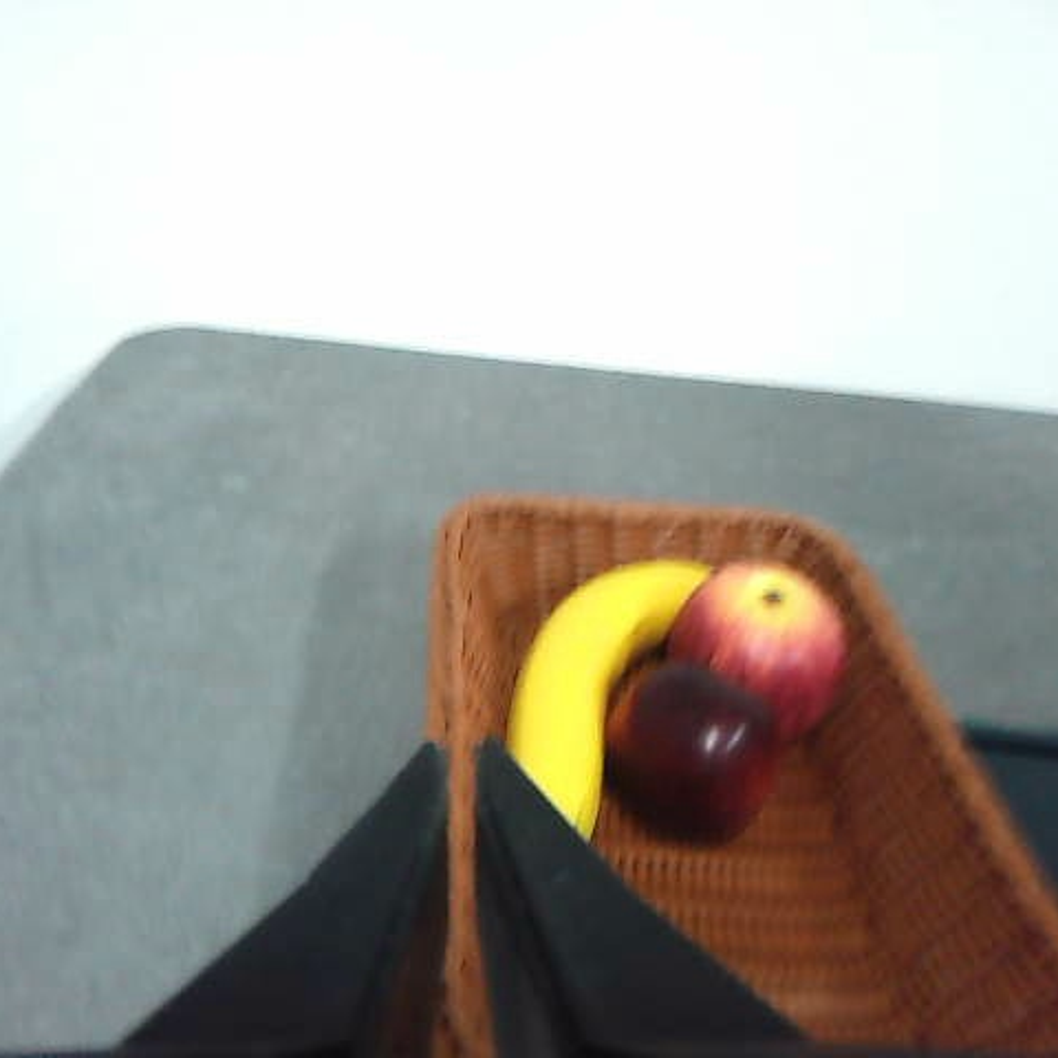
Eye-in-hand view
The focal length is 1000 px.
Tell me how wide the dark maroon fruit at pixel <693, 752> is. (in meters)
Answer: 0.059 m
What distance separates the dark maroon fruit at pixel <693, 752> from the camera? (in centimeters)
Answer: 35.4 cm
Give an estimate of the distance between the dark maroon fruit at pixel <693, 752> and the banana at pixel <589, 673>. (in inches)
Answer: 2.3 in
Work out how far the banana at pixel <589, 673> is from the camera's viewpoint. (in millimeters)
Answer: 400 mm
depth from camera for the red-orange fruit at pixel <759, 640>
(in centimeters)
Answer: 39.0 cm
